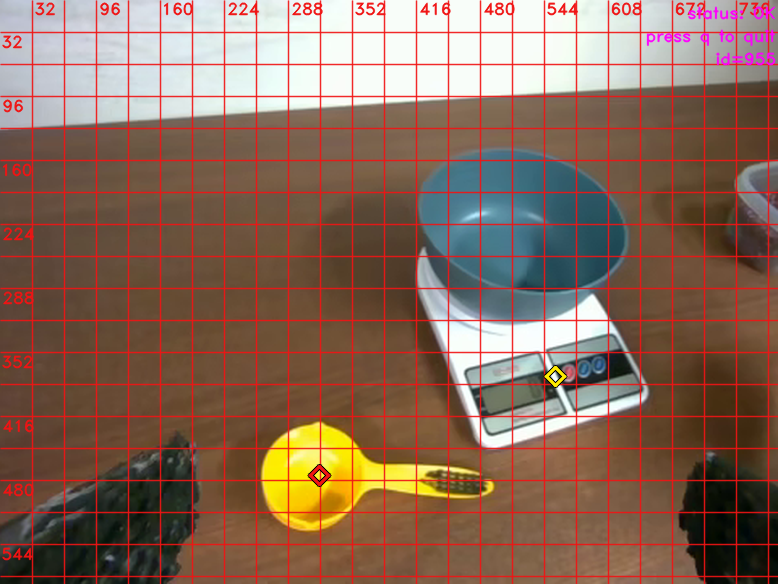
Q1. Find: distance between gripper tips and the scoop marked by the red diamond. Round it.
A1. 29 cm

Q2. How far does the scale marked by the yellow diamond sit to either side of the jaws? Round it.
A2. Right: 8 cm

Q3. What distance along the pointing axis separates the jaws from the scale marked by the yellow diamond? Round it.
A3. 28 cm

